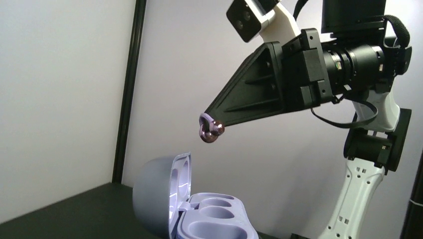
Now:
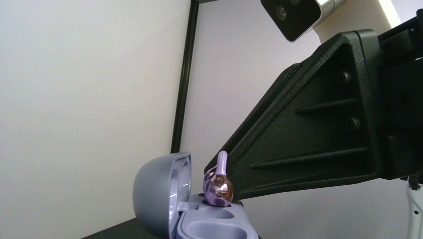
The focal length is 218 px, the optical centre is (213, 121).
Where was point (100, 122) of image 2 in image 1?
[29, 85]
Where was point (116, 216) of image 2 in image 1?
[56, 191]
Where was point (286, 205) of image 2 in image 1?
[235, 174]
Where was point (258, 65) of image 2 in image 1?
[215, 34]
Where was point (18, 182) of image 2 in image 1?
out of view
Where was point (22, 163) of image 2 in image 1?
out of view
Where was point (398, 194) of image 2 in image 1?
[330, 161]
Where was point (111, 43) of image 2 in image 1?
out of view
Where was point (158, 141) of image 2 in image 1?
[104, 110]
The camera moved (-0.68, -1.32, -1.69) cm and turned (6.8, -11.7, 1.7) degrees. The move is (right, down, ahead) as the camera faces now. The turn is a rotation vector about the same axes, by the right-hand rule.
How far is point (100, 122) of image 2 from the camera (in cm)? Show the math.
Same point in image 1: (29, 85)
Lens distortion: small
Without the rotation = (29, 85) rotated by (-6.8, 11.7, -1.7) degrees = (96, 118)
Shift in x = 96 - 100 = -4 px, too small to triangulate
Estimated depth ≈ 65.7 cm
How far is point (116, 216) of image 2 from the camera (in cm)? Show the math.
Same point in image 1: (56, 191)
Lens distortion: small
Without the rotation = (56, 191) rotated by (-6.8, 11.7, -1.7) degrees = (113, 215)
Shift in x = 113 - 116 = -3 px, too small to triangulate
Estimated depth ≈ 74.6 cm
